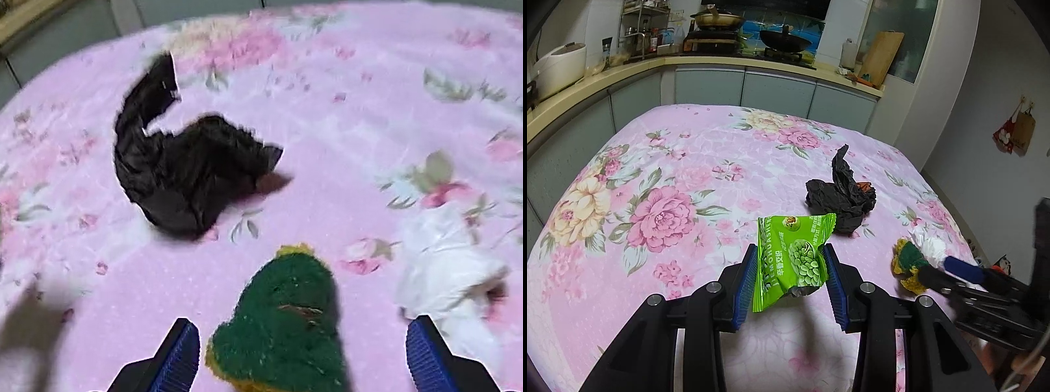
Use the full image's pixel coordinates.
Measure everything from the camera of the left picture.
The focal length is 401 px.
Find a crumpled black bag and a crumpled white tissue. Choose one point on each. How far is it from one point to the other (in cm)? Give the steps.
Crumpled black bag: at (184, 164), depth ≈ 17.9 cm
Crumpled white tissue: at (446, 272), depth ≈ 13.6 cm
Gap in the image plane ≈ 11.6 cm
Depth gap = 17.9 - 13.6 = 4.3 cm
Straight-line distance = √(gap in the image plane² + depth gap²) = √(11.6² + 4.3²) = 12.4 cm
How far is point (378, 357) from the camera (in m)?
0.14
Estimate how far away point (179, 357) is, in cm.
10.0
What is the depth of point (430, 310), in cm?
13.3
